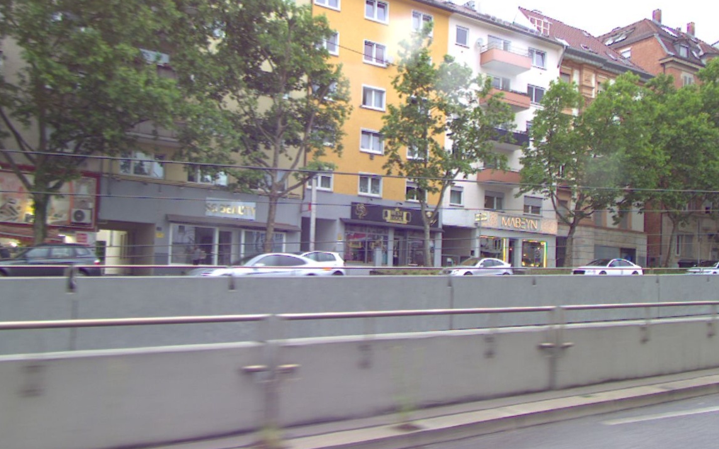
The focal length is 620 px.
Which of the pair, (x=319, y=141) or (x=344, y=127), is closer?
(x=319, y=141)

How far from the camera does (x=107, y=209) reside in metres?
31.5

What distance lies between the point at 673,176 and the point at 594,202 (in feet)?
16.5

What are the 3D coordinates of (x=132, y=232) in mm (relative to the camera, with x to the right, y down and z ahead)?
(-14003, 448, 37198)

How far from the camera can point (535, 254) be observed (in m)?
48.6

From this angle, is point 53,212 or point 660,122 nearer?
point 53,212

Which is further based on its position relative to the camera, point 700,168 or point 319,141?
point 700,168

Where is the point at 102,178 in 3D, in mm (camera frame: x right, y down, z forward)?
(-13393, -2331, 31472)

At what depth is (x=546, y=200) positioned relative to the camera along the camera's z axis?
161ft

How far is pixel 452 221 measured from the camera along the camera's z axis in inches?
1847

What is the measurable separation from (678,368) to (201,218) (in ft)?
95.2

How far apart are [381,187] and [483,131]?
7157 mm

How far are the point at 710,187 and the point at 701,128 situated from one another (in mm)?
9588

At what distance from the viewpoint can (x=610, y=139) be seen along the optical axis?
130 ft

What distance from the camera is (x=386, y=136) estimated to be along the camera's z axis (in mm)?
35343

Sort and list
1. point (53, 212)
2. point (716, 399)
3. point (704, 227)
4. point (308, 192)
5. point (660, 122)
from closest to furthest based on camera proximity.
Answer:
point (716, 399) → point (53, 212) → point (308, 192) → point (660, 122) → point (704, 227)

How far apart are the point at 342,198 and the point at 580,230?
2198cm

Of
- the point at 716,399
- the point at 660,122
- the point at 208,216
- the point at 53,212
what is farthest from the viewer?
the point at 660,122

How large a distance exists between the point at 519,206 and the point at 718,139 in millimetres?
13768

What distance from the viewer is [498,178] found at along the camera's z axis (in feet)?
151

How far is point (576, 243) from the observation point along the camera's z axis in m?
50.5

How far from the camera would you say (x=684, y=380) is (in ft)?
24.4

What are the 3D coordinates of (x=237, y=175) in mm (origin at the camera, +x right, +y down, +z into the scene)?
(-5868, -2273, 29353)
